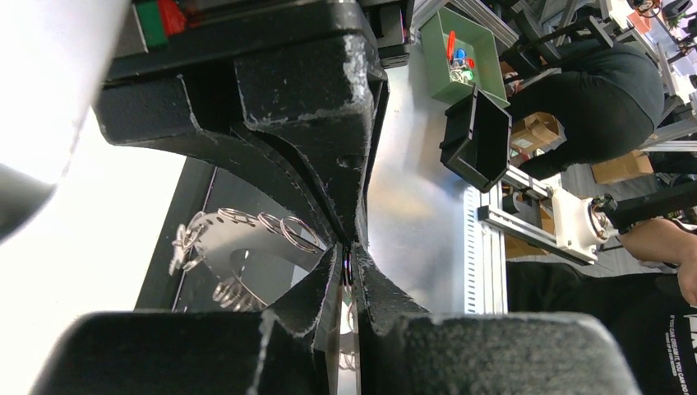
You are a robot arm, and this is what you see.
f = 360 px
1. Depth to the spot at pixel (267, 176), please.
I'd say 4.0 inches.
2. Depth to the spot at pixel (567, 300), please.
I'd say 34.0 inches.
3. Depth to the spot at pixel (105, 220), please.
I'd say 14.4 inches.
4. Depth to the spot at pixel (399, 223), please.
I'd say 23.6 inches.
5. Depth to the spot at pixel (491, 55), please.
I'd say 32.7 inches.
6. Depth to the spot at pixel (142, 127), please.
I'd say 2.5 inches.
